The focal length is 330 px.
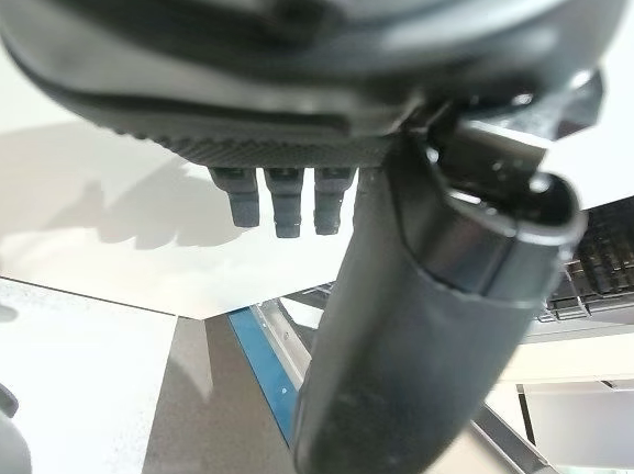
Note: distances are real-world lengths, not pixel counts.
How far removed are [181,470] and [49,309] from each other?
388 millimetres

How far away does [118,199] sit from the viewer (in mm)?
307

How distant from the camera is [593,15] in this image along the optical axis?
81mm

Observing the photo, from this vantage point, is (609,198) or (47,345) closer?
(609,198)

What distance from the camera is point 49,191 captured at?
0.302 m

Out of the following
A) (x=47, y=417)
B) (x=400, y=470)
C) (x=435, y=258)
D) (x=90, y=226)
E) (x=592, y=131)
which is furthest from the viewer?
(x=47, y=417)

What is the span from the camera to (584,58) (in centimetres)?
6.5

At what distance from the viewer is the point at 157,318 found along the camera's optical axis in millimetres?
708

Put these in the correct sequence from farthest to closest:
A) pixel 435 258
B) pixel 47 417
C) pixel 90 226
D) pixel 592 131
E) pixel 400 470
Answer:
pixel 47 417 > pixel 90 226 > pixel 592 131 > pixel 400 470 > pixel 435 258

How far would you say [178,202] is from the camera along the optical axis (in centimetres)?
30.7

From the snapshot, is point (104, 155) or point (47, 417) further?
point (47, 417)

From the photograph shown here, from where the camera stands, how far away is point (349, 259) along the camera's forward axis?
6.3cm

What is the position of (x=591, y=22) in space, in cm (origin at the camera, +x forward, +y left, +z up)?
(7.9, -6.5, 5.1)

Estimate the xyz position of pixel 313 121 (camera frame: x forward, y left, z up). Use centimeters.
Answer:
(6.3, 0.1, 2.1)

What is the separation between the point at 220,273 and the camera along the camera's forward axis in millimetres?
459

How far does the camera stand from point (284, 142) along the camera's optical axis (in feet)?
0.235

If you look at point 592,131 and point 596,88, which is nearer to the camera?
point 596,88

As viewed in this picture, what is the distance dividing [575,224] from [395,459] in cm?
5.7

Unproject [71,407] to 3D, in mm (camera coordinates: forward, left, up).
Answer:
(568, 421, -294)

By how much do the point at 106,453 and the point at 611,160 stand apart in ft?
2.638

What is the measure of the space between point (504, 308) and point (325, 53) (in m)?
0.046

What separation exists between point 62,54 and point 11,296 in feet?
2.307

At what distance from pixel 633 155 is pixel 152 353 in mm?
777
